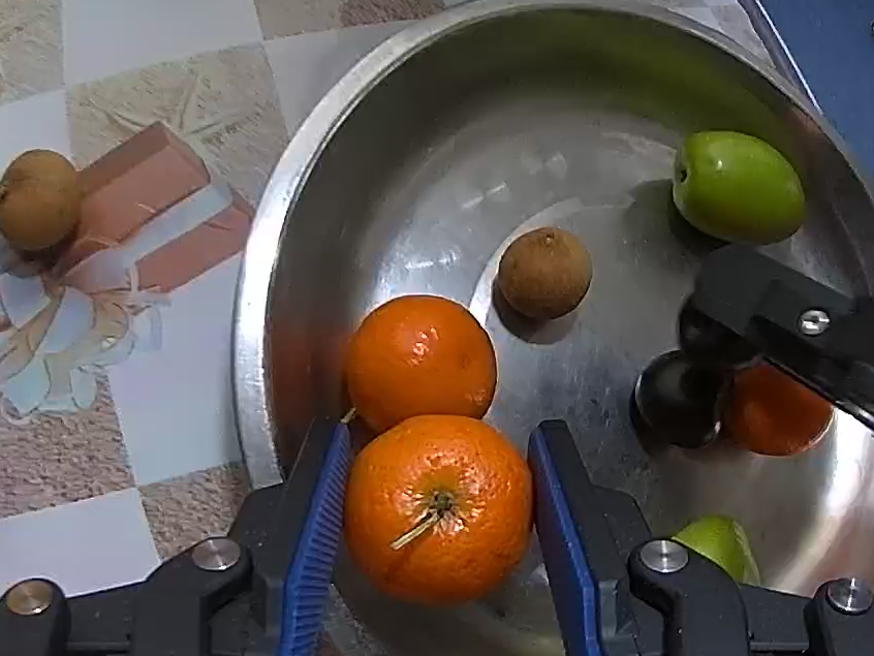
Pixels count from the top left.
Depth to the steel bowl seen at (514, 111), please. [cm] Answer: The depth is 19.6 centimeters.
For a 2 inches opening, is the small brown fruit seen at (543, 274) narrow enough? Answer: Yep.
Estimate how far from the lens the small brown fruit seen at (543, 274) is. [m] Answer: About 0.163 meters.
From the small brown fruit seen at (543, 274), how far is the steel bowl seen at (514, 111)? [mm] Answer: That's roughly 62 millimeters.
